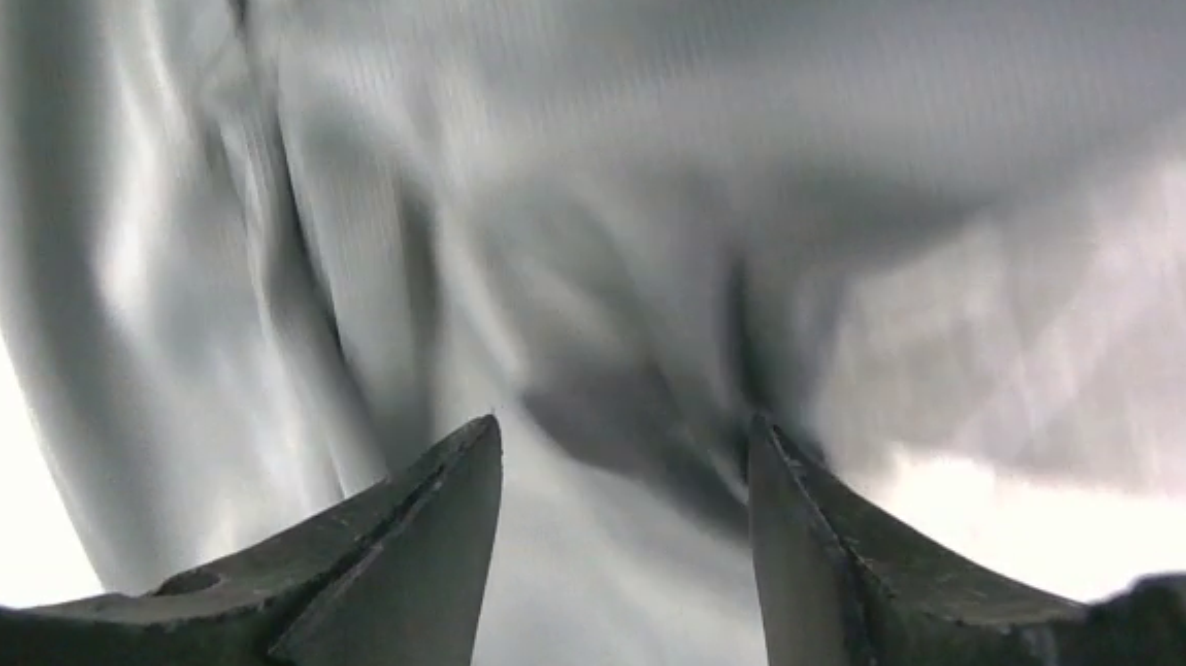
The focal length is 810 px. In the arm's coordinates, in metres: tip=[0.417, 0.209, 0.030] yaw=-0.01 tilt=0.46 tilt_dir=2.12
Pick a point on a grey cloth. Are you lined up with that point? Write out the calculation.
Grey cloth: at (621, 147)
Spot straight below the gripper: (632, 417)
Error right in the image ≈ -0.002 m
Error up in the image ≈ 0.051 m
Image right, in the arm's axes = (cos(yaw), sin(yaw)) = (cos(-0.01), sin(-0.01)) = (1.000, -0.010)
Image up, in the arm's axes = (-sin(yaw), cos(yaw)) = (0.010, 1.000)
Move = error right × image right + error up × image up = -0.002 × (1.000, -0.010) + 0.051 × (0.010, 1.000) = (-0.001, 0.051) m
Goal = tip + move = (0.417, 0.209) + (-0.001, 0.051) = (0.416, 0.260) m
Distance to move = √((-0.001)² + 0.051²) = 0.051 m
Lined up (within 0.02 m)? 0.051 ≥ 0.02, so no
